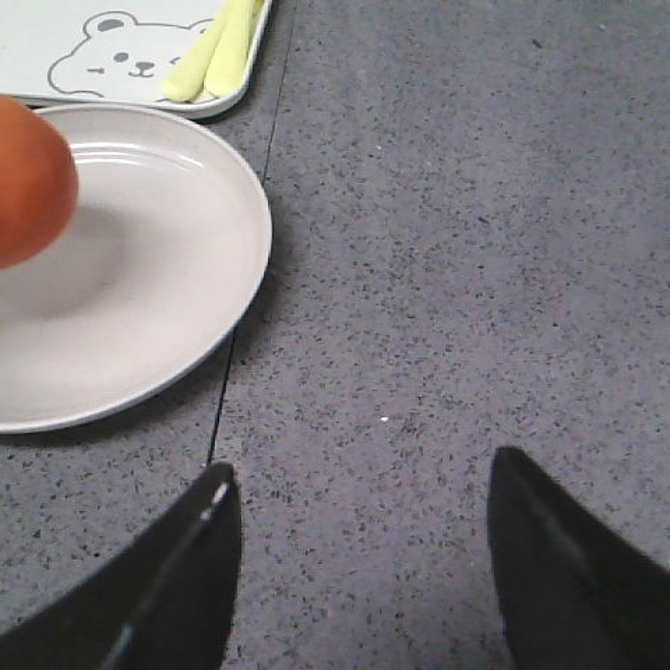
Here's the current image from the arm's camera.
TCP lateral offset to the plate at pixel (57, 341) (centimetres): left 13.8
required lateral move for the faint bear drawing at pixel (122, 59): left
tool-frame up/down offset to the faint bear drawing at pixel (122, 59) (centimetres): up 7.2
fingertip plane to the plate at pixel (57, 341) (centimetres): 19.1
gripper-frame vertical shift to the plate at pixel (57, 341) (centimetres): down 4.7
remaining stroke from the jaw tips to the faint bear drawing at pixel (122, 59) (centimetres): 37.8
